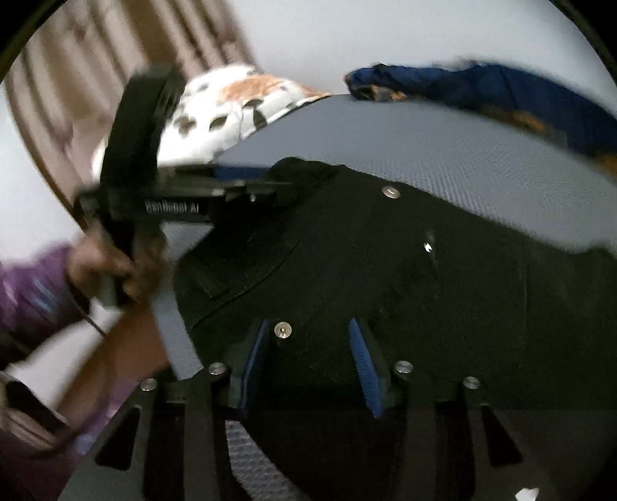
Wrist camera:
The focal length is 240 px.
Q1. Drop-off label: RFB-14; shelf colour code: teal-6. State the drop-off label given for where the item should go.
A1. The drop-off label is RFB-14.

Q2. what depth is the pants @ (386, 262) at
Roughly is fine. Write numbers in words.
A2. Fourteen centimetres.

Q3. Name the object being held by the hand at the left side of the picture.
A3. a black hand-held gripper

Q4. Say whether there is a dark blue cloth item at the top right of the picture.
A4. Yes, a dark blue cloth item is at the top right.

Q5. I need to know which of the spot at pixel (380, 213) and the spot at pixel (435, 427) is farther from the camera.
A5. The spot at pixel (380, 213).

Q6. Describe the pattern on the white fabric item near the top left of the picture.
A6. It has a printed pattern of dark leaf-like marks and an orange-brown patch.

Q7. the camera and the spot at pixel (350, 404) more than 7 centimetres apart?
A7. Yes.

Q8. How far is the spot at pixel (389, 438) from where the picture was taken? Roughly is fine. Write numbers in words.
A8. Nine centimetres.

